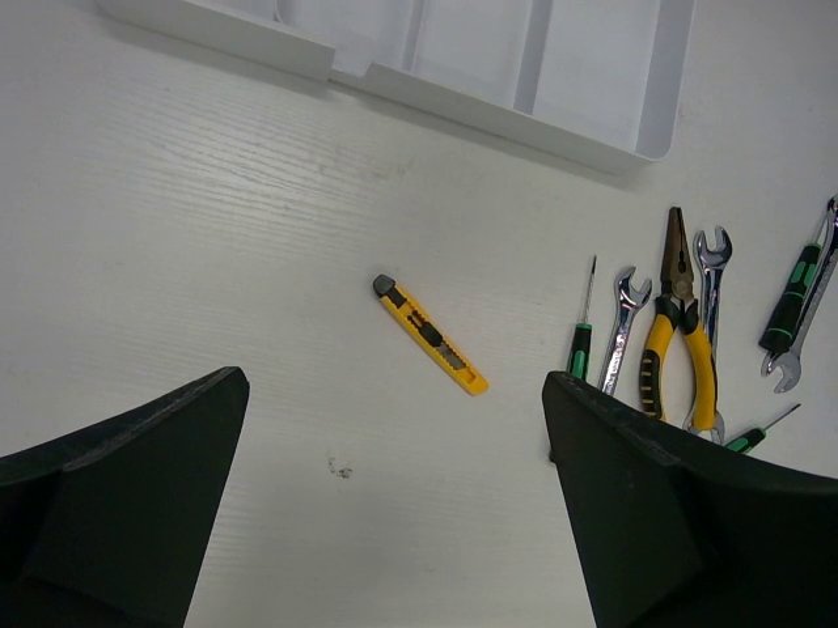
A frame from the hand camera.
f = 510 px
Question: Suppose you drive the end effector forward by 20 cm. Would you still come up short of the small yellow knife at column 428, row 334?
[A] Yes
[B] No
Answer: [B]

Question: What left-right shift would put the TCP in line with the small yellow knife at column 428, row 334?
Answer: Right 0.6 in.

